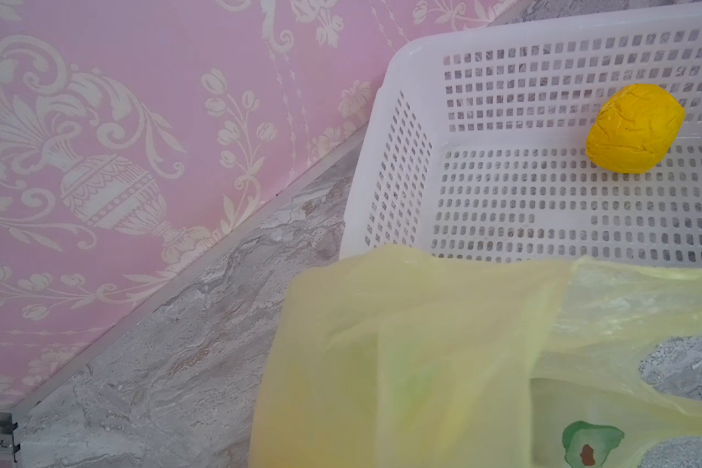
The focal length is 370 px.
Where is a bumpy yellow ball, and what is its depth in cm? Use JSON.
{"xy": [635, 129], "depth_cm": 31.9}
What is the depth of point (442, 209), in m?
0.404
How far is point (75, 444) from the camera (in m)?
0.410
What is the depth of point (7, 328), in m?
0.411
